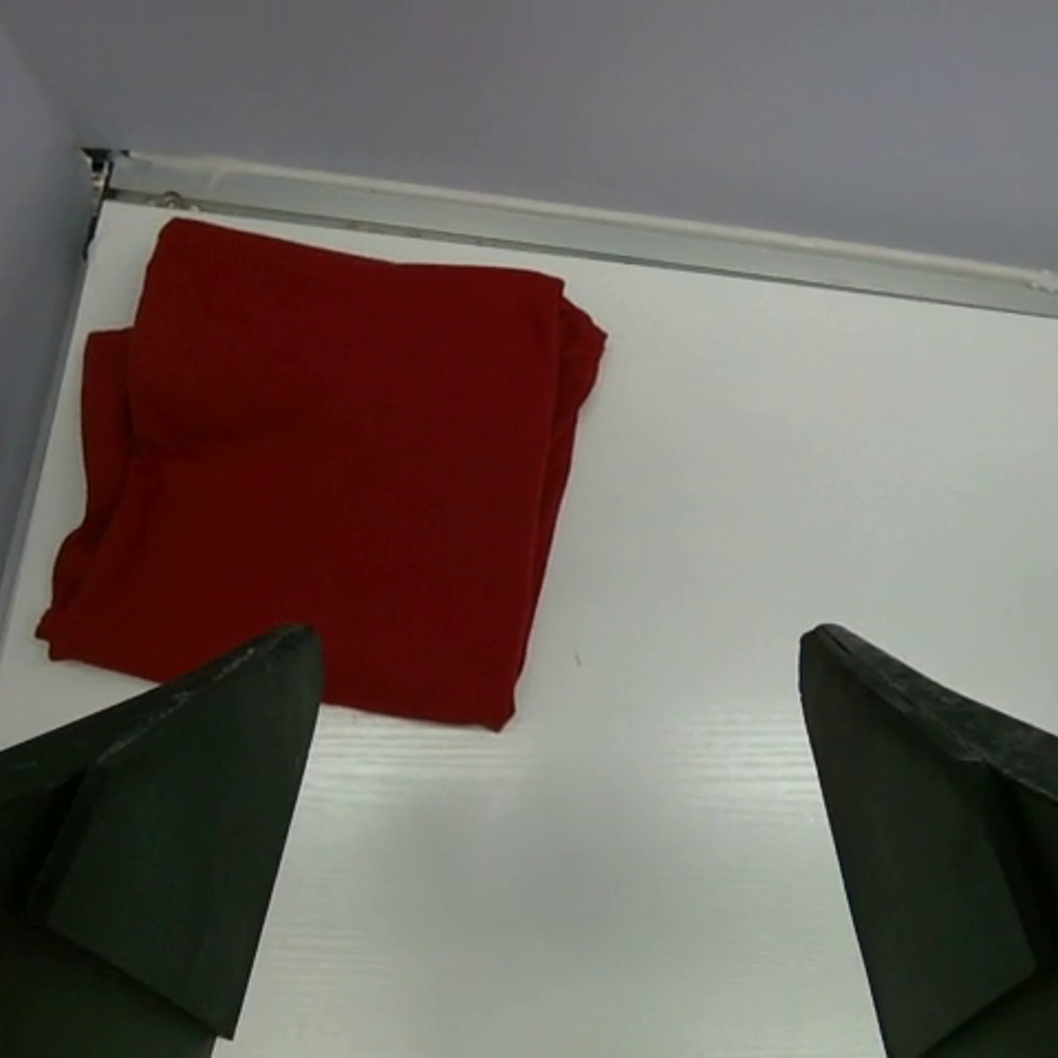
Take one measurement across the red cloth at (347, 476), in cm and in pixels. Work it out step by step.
Actual size: about 24.1 cm
Edges: (81, 431), (557, 513)
Size in the image = sqrt((557 - 81)^2 + (513 - 431)^2) = 483 px
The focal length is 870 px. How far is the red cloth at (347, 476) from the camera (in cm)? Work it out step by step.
Distance from the camera = focal length * actual size / size in the image = 870 * 24.1 / 483 = 43.4 cm
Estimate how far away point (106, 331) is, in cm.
45.2
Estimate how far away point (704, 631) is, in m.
0.47
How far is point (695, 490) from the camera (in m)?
0.49
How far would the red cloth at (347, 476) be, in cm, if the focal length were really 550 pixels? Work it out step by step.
Distance from the camera = focal length * actual size / size in the image = 550 * 24.1 / 483 = 27.4 cm
